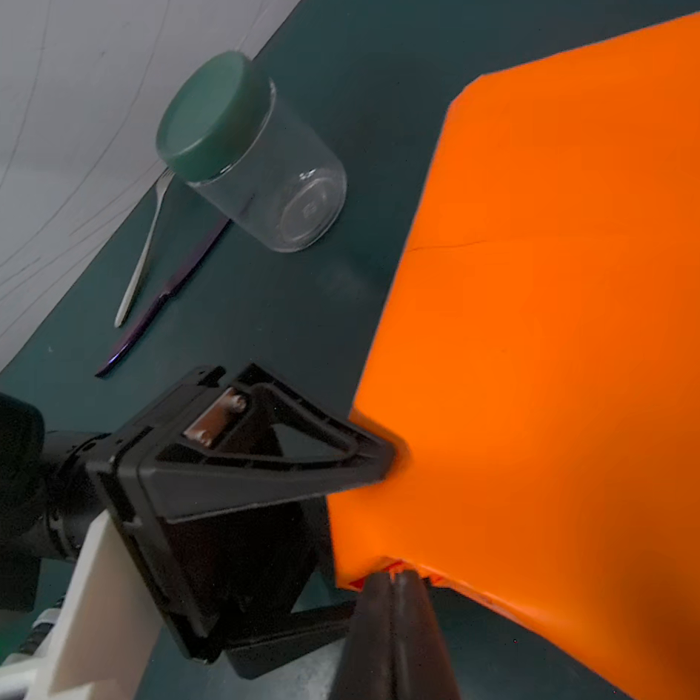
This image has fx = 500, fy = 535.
<question>Is the green lid's width under 20 centimeters?
[A] Yes
[B] No</question>
<answer>A</answer>
